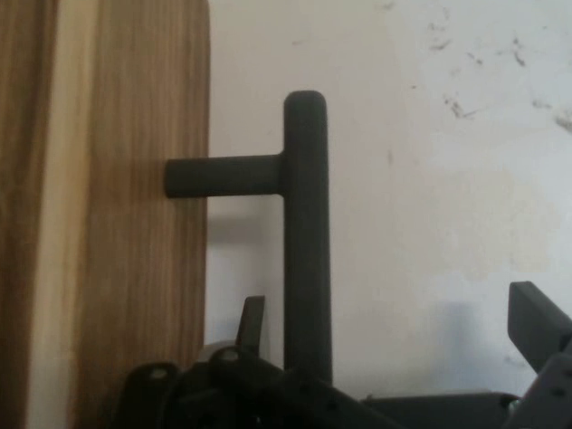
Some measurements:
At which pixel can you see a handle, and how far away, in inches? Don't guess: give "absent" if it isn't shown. 306,233, 6.9 inches
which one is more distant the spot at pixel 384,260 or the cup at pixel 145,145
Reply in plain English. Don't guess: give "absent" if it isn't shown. absent
